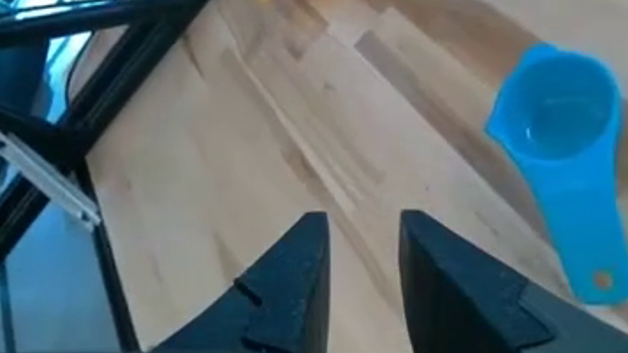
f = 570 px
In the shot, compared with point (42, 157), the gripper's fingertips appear lower.
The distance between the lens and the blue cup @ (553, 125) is 33.0cm.
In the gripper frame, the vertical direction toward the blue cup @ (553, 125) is down.
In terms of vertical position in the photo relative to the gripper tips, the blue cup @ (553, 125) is further up.
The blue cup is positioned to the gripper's right.
